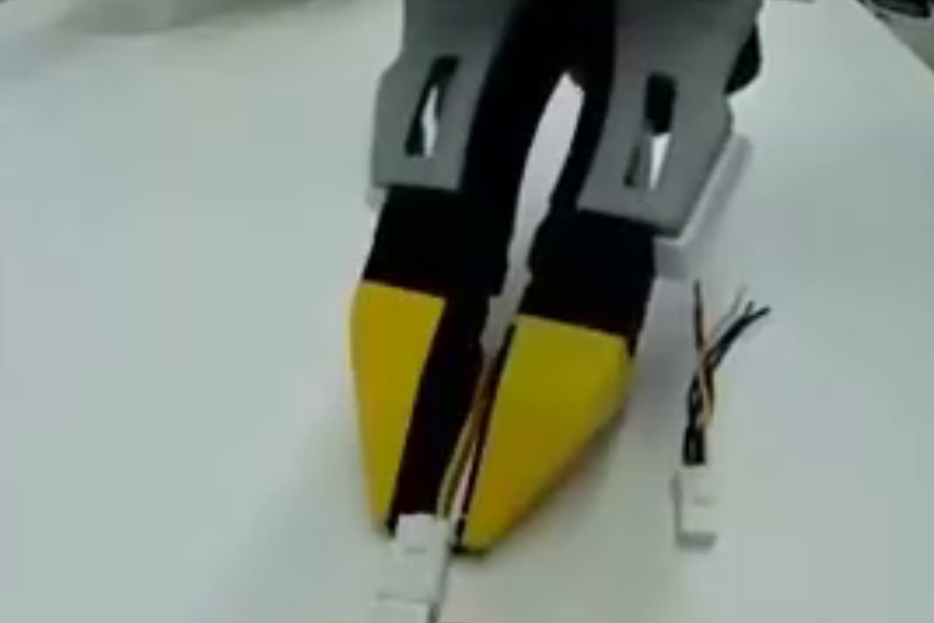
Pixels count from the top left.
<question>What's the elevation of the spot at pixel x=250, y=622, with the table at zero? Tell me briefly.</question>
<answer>Its height is 0.0 centimetres.</answer>
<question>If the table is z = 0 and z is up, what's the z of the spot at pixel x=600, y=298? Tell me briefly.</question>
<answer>It's 4.7 centimetres up.</answer>
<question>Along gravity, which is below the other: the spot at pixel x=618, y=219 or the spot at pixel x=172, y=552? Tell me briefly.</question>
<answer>It's the spot at pixel x=172, y=552.</answer>
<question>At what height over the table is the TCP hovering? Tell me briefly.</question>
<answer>The tips are 1.6 centimetres up.</answer>
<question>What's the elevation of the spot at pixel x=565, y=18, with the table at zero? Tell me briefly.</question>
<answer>It's 8.6 centimetres up.</answer>
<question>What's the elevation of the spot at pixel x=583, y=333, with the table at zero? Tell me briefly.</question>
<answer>Its height is 4.2 centimetres.</answer>
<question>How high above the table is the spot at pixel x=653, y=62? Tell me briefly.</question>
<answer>Its height is 8.3 centimetres.</answer>
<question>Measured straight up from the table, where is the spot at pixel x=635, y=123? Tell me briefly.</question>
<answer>It's 7.2 centimetres up.</answer>
